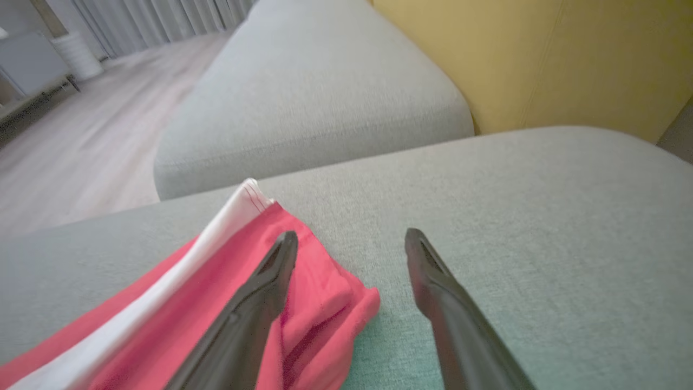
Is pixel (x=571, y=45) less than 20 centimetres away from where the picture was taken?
nope
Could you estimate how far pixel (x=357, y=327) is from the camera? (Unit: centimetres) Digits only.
14.6
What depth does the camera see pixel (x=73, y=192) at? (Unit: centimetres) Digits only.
105.0
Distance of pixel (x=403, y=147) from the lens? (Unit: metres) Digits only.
0.422
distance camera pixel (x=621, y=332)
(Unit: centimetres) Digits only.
13.7
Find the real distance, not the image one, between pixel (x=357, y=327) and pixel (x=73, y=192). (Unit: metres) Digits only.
1.450
